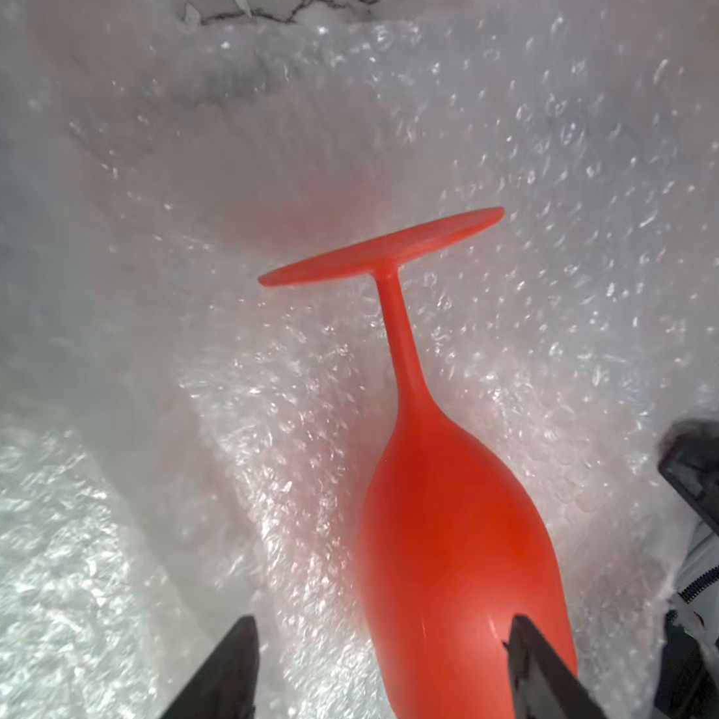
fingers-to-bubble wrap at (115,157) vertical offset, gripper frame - up 0.088 m
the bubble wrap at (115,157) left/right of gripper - left
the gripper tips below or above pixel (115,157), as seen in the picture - below
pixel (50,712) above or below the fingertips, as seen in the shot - below
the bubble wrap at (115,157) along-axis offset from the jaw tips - 0.087 m
